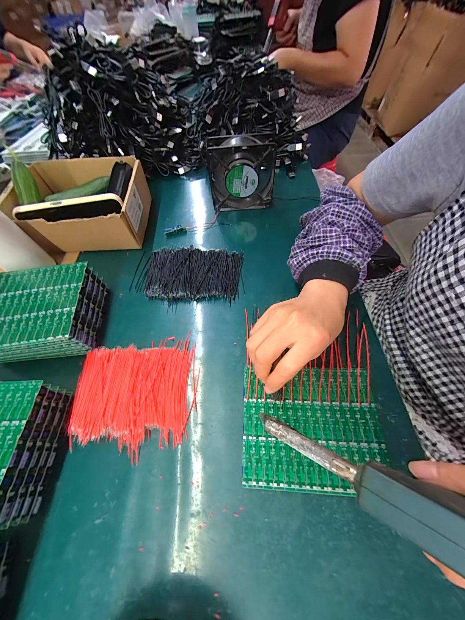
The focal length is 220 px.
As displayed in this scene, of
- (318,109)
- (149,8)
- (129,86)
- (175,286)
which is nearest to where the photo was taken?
(175,286)

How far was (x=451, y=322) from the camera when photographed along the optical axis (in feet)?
0.683

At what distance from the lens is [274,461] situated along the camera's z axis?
9.28 inches

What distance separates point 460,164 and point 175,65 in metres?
1.085

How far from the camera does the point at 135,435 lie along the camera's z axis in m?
0.259

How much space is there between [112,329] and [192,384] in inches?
6.26

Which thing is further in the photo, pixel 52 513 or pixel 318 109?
pixel 318 109

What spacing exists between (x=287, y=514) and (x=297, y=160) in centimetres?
64.0

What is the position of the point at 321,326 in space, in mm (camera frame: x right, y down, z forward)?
(87, 16, 215)

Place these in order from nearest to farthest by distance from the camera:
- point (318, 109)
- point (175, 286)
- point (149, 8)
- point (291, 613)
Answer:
1. point (291, 613)
2. point (175, 286)
3. point (318, 109)
4. point (149, 8)

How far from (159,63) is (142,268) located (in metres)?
0.889

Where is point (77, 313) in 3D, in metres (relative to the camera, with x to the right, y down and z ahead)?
(-0.210, 0.005, 0.299)

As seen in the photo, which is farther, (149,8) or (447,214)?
(149,8)

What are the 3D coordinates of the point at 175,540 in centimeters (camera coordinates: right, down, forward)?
(-5.7, 22.9, 21.9)

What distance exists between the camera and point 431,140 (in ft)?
0.725

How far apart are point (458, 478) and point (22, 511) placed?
1.264 ft

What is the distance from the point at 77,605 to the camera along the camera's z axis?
0.660 ft

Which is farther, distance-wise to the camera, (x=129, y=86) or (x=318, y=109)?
(x=318, y=109)

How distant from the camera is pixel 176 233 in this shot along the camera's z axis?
440 millimetres

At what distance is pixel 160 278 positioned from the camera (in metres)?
0.365

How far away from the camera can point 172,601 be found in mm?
200

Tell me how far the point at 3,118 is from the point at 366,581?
1.417m

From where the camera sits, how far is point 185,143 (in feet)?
1.749
